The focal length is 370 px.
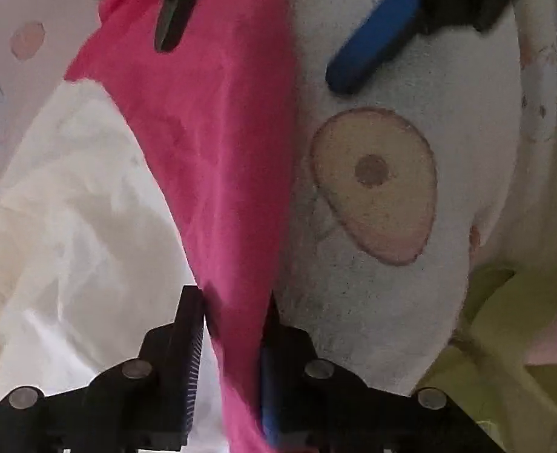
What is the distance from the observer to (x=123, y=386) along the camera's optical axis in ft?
0.230

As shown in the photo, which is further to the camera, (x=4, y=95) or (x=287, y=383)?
(x=4, y=95)

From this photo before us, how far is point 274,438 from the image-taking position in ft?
0.227

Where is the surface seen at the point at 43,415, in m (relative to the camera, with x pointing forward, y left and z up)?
(0.060, 0.047, -0.041)

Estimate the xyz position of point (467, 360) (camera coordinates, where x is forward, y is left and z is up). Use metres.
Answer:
(0.397, -0.236, -0.166)

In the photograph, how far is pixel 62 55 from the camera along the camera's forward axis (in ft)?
1.426

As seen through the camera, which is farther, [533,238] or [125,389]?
[533,238]

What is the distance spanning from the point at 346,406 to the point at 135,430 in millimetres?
43

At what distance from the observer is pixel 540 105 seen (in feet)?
1.083

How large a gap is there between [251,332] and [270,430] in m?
0.038

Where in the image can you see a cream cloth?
(62, 222)

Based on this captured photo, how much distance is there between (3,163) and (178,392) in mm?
526

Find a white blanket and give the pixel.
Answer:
[382,281]

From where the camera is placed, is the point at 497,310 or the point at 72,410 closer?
the point at 72,410

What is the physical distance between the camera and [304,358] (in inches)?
3.52

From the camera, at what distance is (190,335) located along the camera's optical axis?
97 millimetres

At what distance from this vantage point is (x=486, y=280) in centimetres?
41.1

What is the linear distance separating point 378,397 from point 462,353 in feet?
1.352

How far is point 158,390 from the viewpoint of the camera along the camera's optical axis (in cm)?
7.5

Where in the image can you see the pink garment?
[206, 124]
